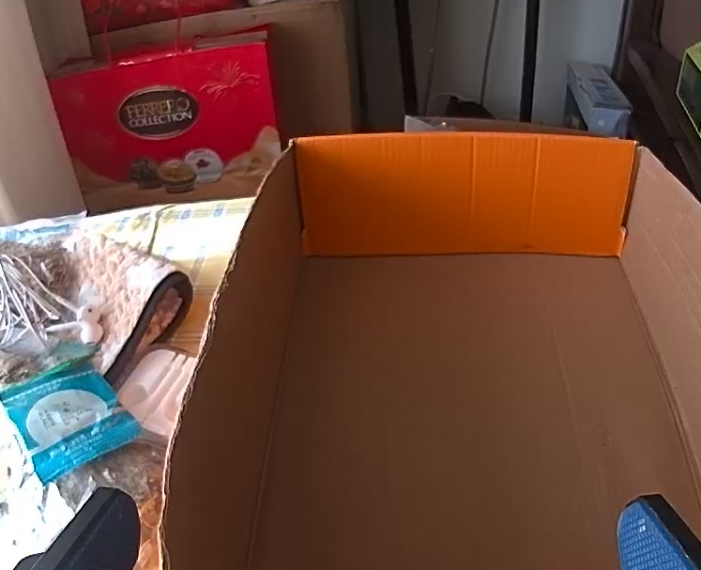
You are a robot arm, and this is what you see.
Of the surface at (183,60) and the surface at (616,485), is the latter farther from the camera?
No
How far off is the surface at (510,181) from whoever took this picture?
Approx. 37.2cm
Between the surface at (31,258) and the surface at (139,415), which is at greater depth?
The surface at (31,258)
